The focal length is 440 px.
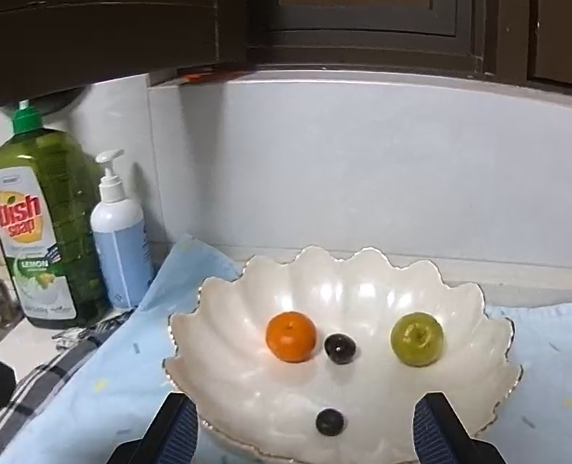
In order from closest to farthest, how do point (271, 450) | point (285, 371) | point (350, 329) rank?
point (271, 450)
point (285, 371)
point (350, 329)

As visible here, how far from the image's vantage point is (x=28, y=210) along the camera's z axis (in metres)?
0.397

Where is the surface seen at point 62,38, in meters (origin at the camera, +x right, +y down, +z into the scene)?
(-0.142, -0.126, 0.236)

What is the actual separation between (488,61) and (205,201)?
37.1 centimetres

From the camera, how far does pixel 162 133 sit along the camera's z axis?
1.522ft

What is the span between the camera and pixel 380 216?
461 millimetres

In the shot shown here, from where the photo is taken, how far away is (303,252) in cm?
46.4

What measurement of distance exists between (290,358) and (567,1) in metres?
0.494

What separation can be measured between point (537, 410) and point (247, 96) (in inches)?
15.99

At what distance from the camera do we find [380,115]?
418 mm

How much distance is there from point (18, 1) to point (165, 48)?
14.7cm

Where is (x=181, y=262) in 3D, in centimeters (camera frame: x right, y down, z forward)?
(-11.8, 3.3, 48.8)

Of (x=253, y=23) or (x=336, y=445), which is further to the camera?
(x=253, y=23)

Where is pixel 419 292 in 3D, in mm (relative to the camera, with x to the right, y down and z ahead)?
(133, 59, 423)

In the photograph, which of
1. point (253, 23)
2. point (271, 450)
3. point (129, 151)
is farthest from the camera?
point (253, 23)

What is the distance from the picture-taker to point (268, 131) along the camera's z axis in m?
0.445

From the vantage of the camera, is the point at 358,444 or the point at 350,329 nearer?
the point at 358,444

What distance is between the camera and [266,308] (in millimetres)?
440

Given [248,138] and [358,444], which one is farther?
[248,138]

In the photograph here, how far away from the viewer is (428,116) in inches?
16.09

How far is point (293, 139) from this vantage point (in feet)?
1.457

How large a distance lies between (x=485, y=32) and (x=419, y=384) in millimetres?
417

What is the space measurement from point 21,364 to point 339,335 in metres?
0.340
